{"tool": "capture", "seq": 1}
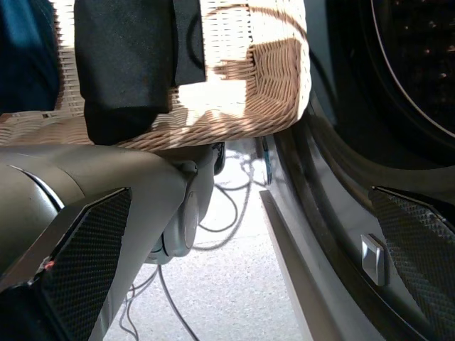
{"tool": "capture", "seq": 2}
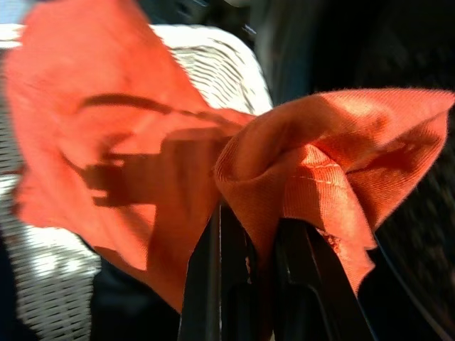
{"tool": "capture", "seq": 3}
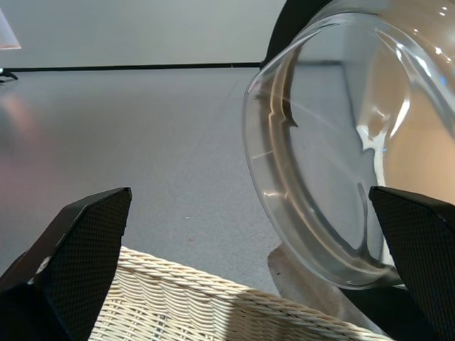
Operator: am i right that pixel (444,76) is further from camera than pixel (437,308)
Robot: Yes
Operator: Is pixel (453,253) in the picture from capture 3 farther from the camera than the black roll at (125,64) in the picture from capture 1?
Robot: No
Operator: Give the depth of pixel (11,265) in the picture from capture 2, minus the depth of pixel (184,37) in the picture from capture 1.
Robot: -0.080 m
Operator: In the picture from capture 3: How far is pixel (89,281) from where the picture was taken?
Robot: 0.077 m
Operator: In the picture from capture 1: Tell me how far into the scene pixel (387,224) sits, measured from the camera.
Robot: 0.095 m
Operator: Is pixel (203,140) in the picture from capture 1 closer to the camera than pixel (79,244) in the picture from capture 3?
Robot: No
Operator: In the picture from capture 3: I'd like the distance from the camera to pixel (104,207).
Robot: 0.089 m
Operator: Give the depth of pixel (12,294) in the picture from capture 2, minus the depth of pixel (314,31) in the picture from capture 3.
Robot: -0.078 m
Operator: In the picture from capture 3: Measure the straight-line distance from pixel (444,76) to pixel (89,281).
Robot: 0.222 m
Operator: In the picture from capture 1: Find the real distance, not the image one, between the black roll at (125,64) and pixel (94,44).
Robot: 0.028 m
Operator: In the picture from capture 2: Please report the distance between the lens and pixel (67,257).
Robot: 0.199 m
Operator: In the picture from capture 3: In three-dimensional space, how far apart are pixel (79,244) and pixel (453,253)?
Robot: 0.097 m
